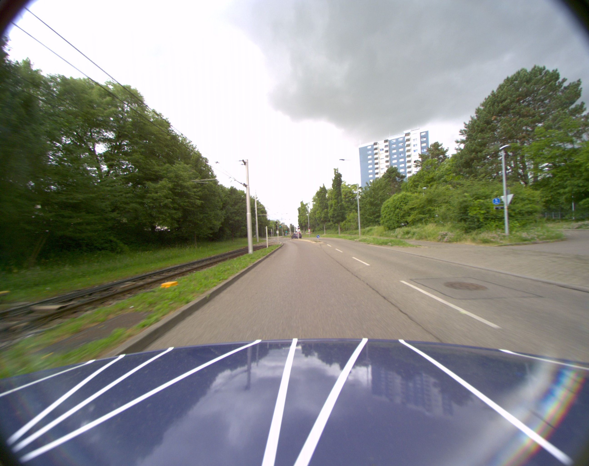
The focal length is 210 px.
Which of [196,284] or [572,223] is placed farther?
[572,223]

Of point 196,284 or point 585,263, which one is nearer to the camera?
point 196,284

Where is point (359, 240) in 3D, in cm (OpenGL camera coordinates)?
(722, -54, -2345)

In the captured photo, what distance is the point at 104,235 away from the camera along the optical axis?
17.9 meters

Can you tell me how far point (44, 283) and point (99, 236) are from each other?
11329 mm

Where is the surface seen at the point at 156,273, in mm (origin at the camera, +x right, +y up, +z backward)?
(-7582, -2070, -11240)

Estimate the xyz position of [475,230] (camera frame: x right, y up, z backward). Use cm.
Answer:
(1321, 33, -1519)

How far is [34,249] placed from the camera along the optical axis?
39.2 ft

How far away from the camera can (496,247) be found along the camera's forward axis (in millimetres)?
12354

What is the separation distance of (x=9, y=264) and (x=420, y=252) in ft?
80.8

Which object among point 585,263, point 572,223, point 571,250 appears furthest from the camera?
point 572,223

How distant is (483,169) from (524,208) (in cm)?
1518

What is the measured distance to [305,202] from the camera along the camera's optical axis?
60.9 metres

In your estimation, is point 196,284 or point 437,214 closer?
point 196,284

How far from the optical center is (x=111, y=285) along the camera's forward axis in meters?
8.72

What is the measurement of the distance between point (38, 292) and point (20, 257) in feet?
31.3

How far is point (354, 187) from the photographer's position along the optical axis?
169 feet

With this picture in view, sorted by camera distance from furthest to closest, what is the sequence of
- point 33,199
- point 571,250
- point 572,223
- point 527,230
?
point 572,223
point 527,230
point 33,199
point 571,250

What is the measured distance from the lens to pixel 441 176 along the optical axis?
131 feet

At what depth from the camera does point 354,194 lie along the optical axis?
50693 mm

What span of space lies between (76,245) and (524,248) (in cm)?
3035

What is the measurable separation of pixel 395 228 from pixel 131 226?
100.0ft

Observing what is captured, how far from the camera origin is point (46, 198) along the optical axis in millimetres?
11585
